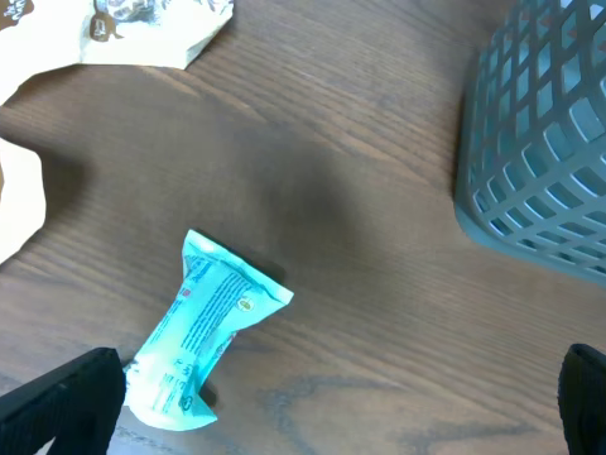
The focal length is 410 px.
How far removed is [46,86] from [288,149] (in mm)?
198

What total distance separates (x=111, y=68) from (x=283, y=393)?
29.5 cm

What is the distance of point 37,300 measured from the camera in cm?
27.3

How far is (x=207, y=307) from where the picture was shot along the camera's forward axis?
25.2cm

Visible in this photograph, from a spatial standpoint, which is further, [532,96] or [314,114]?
[314,114]

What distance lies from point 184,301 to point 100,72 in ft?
0.717

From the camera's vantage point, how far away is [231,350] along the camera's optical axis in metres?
0.287

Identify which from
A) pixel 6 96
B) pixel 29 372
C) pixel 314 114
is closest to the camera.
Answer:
pixel 29 372

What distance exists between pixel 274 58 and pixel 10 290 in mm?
285

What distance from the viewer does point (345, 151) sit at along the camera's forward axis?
1.209 ft

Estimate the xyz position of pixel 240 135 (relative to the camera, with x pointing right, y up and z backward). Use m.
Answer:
(-0.053, 0.078, -0.352)

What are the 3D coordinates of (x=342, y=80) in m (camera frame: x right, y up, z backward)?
(0.039, 0.143, -0.399)

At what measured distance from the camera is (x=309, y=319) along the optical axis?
1.007 feet

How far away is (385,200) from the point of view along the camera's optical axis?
1.179 feet

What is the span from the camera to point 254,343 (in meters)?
0.292

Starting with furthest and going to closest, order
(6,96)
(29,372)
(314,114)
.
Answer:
(314,114) > (6,96) > (29,372)

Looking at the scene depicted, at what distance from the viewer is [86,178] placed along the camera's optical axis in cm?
30.9

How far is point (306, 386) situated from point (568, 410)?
0.222 metres

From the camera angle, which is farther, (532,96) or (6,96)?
(6,96)

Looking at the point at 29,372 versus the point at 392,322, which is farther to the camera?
the point at 392,322

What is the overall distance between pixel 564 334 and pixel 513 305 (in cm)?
5.4

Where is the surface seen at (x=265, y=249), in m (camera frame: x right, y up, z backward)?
(-0.028, -0.017, -0.319)

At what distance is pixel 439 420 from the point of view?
0.300 meters
